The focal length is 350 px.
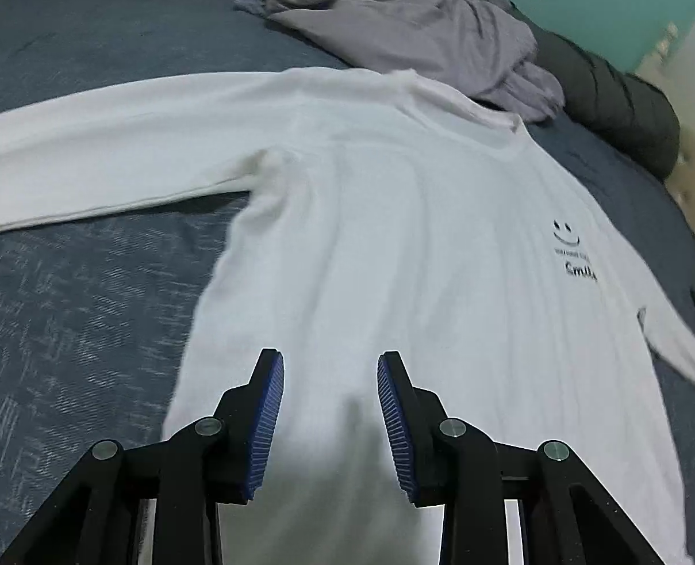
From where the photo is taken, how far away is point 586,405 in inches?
8.18

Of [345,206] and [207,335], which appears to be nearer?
[207,335]

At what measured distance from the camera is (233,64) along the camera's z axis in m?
0.30

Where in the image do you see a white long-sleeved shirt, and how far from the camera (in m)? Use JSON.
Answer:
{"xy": [384, 229], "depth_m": 0.226}

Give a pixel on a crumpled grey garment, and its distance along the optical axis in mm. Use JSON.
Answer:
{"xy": [403, 16], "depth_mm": 392}

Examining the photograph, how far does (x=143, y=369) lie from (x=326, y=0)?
485 mm

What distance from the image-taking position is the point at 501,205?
0.30 m

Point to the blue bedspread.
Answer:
(11, 335)

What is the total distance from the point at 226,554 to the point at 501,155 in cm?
42.0

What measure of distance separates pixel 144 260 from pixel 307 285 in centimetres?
8.7

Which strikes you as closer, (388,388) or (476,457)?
(476,457)

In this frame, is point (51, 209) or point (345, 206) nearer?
point (51, 209)

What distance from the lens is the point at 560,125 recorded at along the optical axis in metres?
0.63

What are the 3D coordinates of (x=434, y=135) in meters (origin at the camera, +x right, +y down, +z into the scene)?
(0.088, -0.144, 0.323)

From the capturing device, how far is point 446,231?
24.8 cm

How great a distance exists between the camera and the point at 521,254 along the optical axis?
26.8 centimetres

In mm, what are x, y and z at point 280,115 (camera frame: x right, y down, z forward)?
(-51, -131, 253)

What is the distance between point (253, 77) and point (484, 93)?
347 millimetres

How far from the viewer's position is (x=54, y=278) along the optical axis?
134mm

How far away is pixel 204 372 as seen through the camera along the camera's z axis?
14.4 centimetres
